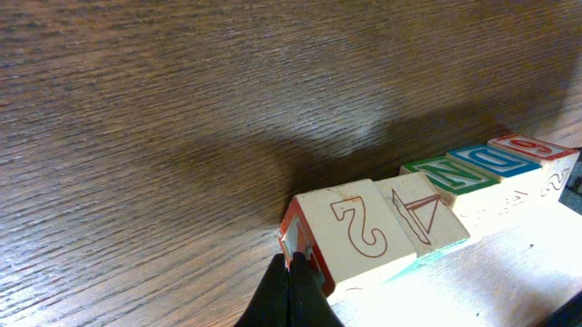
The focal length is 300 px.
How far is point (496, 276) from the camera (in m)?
0.244
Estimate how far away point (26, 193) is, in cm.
7.5
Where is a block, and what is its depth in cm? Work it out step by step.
Position in the image: (340, 226)
Opposite edges: (314, 191), (369, 286)
Size in pixels = √((369 - 314)² + (286 - 191)²) = 110 px
Physical size ≈ 3.4 cm
Distance = focal length · physical size / size in pixels = 300 · 3.4 / 110 = 9.3 cm
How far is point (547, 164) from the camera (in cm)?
13.3
